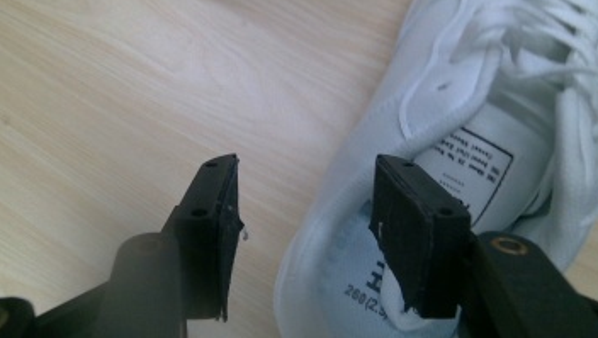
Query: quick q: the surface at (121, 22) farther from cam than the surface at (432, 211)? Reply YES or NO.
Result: YES.
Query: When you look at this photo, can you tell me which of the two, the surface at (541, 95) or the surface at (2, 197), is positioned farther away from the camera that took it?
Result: surface at (2, 197)
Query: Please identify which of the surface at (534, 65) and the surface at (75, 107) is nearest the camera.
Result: surface at (534, 65)
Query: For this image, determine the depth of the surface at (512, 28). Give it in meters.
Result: 0.153
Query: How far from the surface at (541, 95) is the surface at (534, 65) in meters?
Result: 0.012
